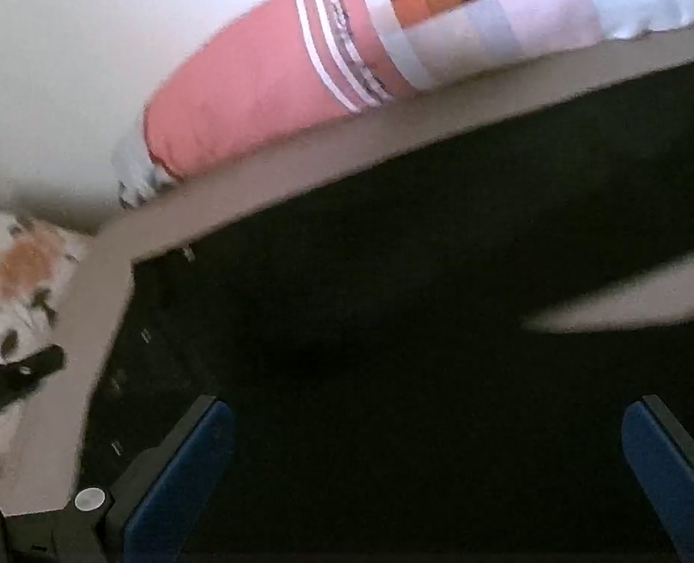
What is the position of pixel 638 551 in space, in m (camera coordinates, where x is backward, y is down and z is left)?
(-0.148, 0.122, -0.121)

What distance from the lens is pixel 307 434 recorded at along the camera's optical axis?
27.3 cm

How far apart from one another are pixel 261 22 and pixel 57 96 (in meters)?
0.420

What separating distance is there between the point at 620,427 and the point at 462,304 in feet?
0.388

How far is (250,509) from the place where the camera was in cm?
26.4

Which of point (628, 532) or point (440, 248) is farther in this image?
point (440, 248)

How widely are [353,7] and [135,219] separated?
449 mm

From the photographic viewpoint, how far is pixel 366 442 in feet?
0.822

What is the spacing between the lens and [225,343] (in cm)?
35.4

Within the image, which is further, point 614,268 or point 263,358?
point 263,358

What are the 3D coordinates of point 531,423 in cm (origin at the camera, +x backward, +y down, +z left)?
(-21.0, 7.2, -8.9)

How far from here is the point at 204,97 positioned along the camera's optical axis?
1.624ft

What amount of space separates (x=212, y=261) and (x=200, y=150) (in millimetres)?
184

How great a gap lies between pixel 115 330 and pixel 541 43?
0.544m

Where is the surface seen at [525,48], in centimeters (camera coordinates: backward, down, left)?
(-35.9, -21.3, -15.5)

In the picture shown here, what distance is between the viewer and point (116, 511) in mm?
72

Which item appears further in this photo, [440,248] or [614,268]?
[440,248]

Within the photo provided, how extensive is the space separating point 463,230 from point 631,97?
178mm

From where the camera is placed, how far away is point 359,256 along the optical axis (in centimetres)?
34.2

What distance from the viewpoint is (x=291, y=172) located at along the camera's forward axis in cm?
47.3

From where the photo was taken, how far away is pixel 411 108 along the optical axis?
1.413ft

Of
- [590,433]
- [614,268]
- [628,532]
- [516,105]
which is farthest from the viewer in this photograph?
[516,105]

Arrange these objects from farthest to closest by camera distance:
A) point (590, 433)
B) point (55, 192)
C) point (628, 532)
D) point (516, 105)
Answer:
point (55, 192) > point (516, 105) > point (590, 433) > point (628, 532)
